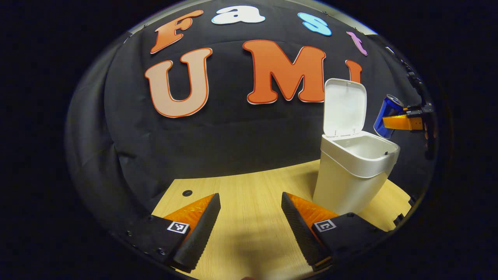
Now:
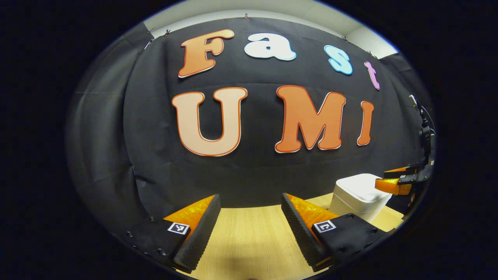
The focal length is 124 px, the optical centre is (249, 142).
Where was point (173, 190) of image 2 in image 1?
[156, 162]
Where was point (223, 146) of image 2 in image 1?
[193, 103]
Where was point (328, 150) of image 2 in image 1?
[312, 103]
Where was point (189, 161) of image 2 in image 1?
[166, 128]
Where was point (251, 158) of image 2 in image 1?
[224, 115]
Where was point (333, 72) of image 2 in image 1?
[308, 32]
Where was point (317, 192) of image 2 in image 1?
[306, 149]
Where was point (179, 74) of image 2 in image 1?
[151, 51]
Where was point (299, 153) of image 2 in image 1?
[277, 104]
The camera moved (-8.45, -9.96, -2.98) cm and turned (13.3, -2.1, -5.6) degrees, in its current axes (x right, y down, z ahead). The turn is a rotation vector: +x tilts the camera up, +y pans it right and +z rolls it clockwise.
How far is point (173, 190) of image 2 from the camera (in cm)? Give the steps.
In image 1: (156, 162)
Lens distortion: too large to triangulate
Depth by eye ≈ 53.7 cm
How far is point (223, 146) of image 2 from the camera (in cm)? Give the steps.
In image 1: (193, 103)
Lens distortion: too large to triangulate
Depth by eye ≈ 51.4 cm
